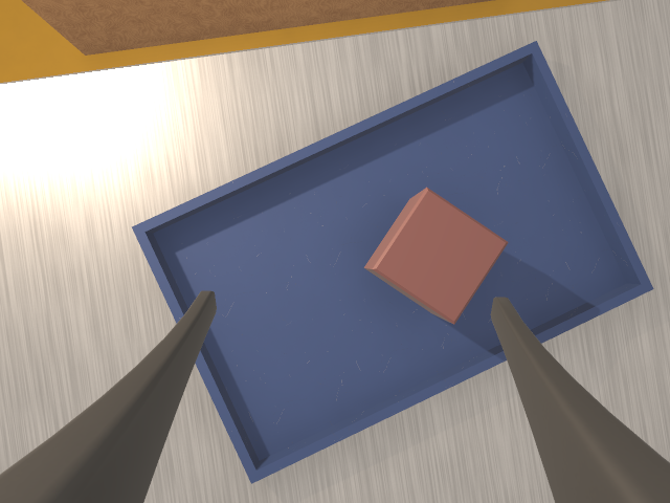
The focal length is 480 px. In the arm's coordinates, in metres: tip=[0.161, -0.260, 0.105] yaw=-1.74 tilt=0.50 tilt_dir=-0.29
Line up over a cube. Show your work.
Cube: pixel (436, 255)
Going straight down, the gripper lands at: (335, 279)
Error right in the picture: about 0.054 m
Error up in the picture: about 0.017 m
Picture right, in the arm's axes = (cos(yaw), sin(yaw)) = (cos(-1.74), sin(-1.74)) = (-0.168, -0.986)
Picture up, in the arm's axes = (-sin(yaw), cos(yaw)) = (0.986, -0.168)
Move = error right * picture right + error up * picture up = 0.054 * (-0.168, -0.986) + 0.017 * (0.986, -0.168) = (0.008, -0.056) m
New position = tip + move = (0.161, -0.260) + (0.008, -0.056) = (0.169, -0.316) m
Length of the move = sqrt(0.008^2 + (-0.056)^2) = 0.057 m
Lined up before moving (within 0.02 m)? 0.057 >= 0.02, so no
